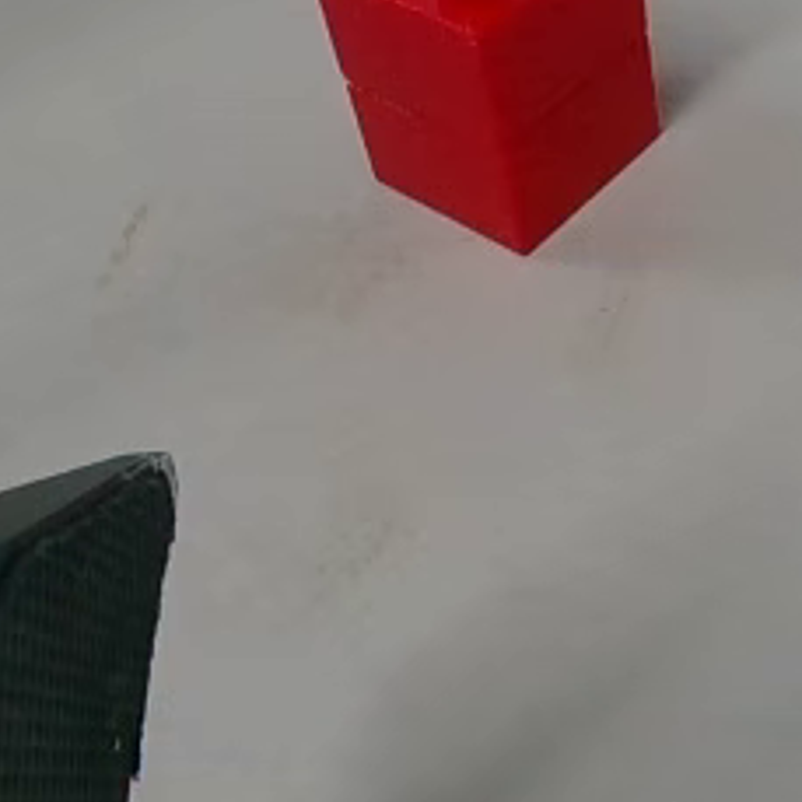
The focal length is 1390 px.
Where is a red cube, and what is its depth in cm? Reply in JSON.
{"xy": [481, 1], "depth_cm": 16.1}
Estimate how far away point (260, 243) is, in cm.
18.8
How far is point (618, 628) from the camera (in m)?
0.138
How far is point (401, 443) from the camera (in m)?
0.160
